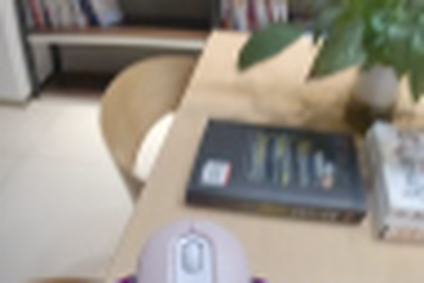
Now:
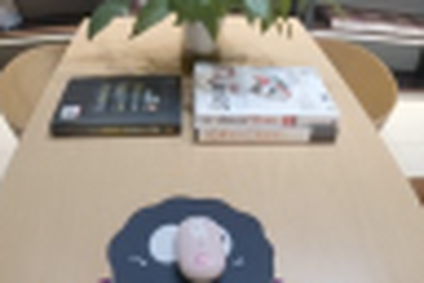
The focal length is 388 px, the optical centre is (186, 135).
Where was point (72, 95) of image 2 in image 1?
[213, 144]
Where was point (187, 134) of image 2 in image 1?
[368, 225]
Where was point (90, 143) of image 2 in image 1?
[241, 223]
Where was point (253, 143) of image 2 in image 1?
out of view
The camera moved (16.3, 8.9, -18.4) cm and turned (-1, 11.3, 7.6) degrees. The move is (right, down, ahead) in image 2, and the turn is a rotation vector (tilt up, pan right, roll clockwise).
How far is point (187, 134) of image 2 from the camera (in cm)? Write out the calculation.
Match in image 1: (368, 225)
Lens distortion: too large to triangulate
Depth by eye ≈ 71.3 cm
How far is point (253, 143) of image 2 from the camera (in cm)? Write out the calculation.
Match in image 1: out of view, so can't triangulate
Depth by eye ≈ 69.6 cm
